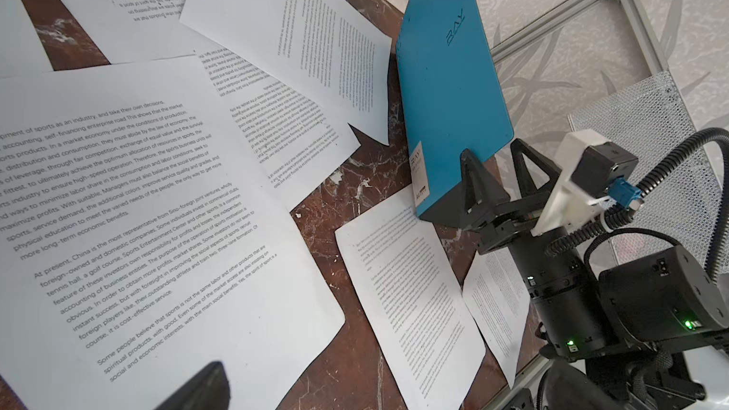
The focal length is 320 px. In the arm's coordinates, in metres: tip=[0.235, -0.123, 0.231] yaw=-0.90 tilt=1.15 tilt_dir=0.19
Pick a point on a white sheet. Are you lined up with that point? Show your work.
White sheet: at (259, 4)
Going straight down, the gripper lands at: (160, 379)
Offset right in the image: about -0.004 m
Offset up in the image: about 0.376 m
Image right, in the arm's axes = (cos(yaw), sin(yaw)) = (cos(-0.90), sin(-0.90)) = (0.622, -0.783)
Image up, in the arm's axes = (-sin(yaw), cos(yaw)) = (0.783, 0.622)
Move = offset right * image right + offset up * image up = -0.004 * (0.622, -0.783) + 0.376 * (0.783, 0.622) = (0.292, 0.237) m
Goal = tip + move = (0.235, -0.123) + (0.292, 0.237) = (0.527, 0.114) m
Distance to move = sqrt(0.292^2 + 0.237^2) = 0.376 m
Lined up (within 0.02 m)? 0.376 >= 0.02, so no
